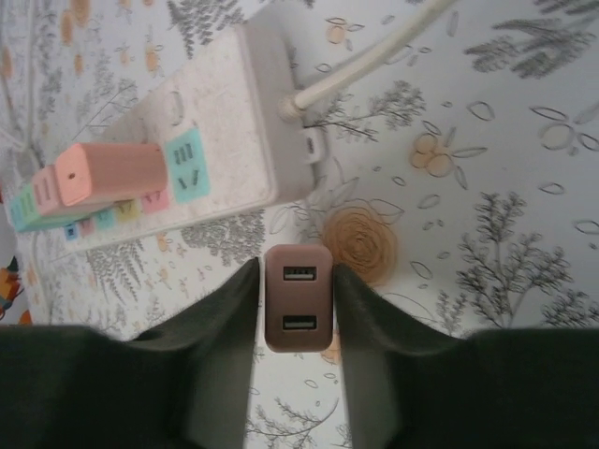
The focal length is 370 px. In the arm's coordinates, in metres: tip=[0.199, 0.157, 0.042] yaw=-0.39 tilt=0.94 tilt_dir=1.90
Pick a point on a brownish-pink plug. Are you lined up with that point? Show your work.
Brownish-pink plug: at (298, 296)
Where the gripper would land if lowered vertically: (344, 253)
Error right in the image ~ 0.012 m (measured in the arm's xy plane; from this camera angle, the point appears left of the landing spot)
Error up in the image ~ -0.004 m
Image right, in the arm's axes = (cos(yaw), sin(yaw)) = (cos(-0.39), sin(-0.39)) = (0.925, -0.380)
Image up, in the arm's axes = (-sin(yaw), cos(yaw)) = (0.380, 0.925)
Move = error right * image right + error up * image up = 0.012 * (0.925, -0.380) + (-0.004) * (0.380, 0.925) = (0.010, -0.008) m
New position = tip + move = (0.199, 0.157) + (0.010, -0.008) = (0.209, 0.149) m
Length of the move = sqrt(0.010**2 + (-0.008)**2) = 0.013 m
Lined up (within 0.02 m)? 0.013 < 0.02, so yes
